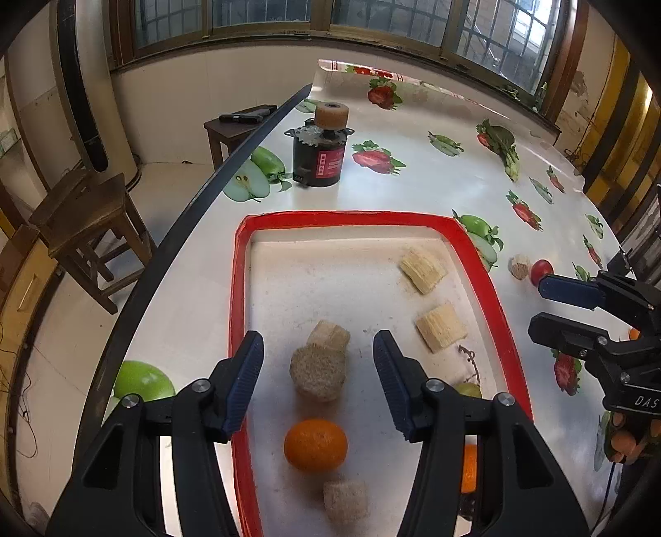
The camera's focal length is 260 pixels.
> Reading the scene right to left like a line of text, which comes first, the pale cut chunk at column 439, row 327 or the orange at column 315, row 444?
The pale cut chunk
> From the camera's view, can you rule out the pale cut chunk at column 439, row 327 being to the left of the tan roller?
Yes
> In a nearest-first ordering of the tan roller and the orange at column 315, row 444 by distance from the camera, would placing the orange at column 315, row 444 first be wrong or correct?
Correct
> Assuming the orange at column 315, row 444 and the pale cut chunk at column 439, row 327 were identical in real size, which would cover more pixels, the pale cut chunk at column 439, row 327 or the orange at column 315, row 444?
The orange
